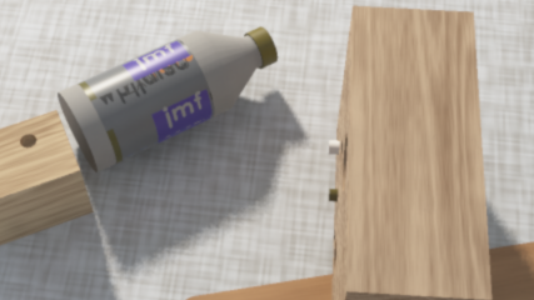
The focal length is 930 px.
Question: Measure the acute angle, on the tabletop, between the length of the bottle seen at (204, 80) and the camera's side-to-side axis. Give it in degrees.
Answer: about 31 degrees

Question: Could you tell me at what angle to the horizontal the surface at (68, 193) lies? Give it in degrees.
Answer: about 90 degrees

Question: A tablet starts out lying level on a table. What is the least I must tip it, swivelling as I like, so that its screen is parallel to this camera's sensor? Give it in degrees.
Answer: about 33 degrees

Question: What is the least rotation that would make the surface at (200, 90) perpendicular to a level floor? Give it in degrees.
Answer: about 37 degrees

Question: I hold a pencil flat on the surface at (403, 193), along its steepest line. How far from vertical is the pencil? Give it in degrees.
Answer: about 90 degrees

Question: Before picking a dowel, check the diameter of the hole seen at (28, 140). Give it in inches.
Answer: about 0.5 in

